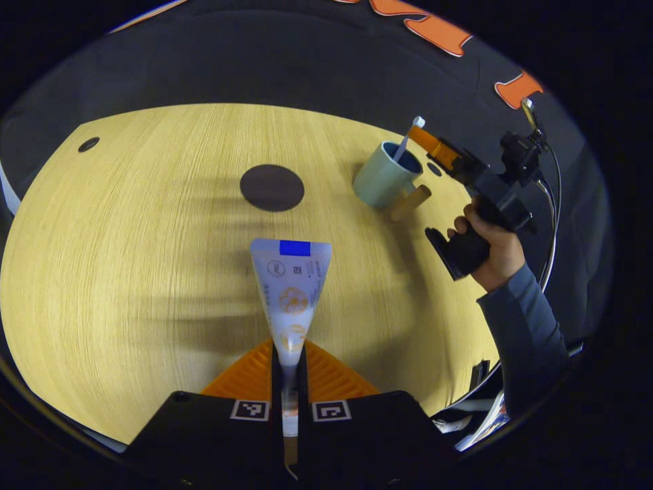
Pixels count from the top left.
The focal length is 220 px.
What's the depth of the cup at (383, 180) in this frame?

321 mm

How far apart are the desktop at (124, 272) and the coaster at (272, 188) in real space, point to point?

254 mm

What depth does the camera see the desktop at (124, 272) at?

177 mm

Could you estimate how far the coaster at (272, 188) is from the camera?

319 mm

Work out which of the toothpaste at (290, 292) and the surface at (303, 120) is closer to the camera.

The toothpaste at (290, 292)

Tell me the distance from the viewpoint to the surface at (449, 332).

321 mm

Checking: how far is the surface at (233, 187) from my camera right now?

296 mm

